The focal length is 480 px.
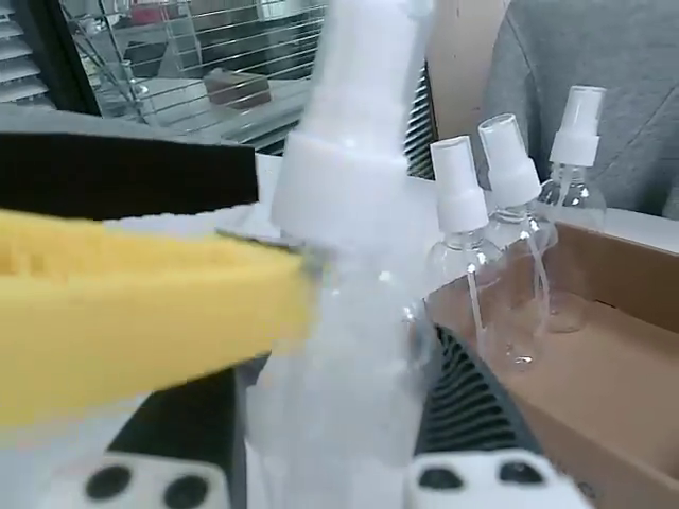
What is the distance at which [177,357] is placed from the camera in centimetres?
7.2

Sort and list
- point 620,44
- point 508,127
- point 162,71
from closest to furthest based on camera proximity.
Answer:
point 508,127, point 620,44, point 162,71

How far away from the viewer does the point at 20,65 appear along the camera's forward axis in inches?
22.03

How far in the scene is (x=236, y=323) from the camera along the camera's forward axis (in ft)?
0.261

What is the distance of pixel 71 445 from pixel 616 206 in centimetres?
52.0

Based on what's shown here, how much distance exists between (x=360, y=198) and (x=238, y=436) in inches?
1.87

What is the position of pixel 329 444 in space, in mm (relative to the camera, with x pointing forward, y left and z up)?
(97, 4, -38)

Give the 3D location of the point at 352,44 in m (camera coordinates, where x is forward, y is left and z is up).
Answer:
(0.083, -0.001, 0.037)

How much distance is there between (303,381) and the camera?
3.69 inches

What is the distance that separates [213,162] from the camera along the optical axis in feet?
0.318

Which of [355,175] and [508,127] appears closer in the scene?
[355,175]

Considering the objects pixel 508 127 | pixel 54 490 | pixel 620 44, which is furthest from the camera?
pixel 620 44

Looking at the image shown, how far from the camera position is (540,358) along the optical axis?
0.316 meters

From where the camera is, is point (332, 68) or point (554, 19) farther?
point (554, 19)

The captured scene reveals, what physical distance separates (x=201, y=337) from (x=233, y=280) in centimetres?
1.0

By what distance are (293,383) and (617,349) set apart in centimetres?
29.3

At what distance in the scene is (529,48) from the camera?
18.92 inches

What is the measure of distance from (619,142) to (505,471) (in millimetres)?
477

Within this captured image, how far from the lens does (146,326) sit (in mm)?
68

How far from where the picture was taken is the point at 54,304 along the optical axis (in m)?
0.060

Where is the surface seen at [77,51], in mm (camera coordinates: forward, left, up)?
(595, 337, 253)

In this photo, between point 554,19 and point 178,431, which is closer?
point 178,431

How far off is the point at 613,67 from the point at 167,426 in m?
0.484
